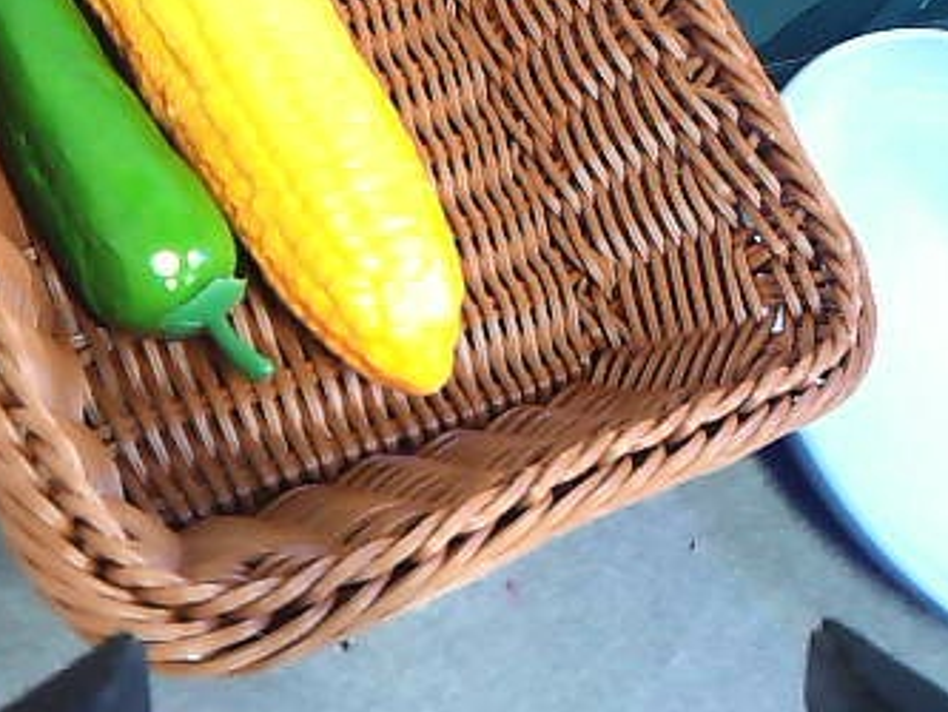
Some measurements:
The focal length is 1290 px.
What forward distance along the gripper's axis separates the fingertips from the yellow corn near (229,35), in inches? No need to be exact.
About 7 in
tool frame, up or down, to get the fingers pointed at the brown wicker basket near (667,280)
Down
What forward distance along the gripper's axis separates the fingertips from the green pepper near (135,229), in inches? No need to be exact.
About 6 in
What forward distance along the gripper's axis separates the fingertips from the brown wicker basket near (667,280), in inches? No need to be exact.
About 8 in
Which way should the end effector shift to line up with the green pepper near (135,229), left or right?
Left
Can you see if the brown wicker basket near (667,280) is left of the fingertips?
No
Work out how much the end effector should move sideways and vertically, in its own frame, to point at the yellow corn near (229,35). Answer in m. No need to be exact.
Left: 0.05 m; up: 0.04 m
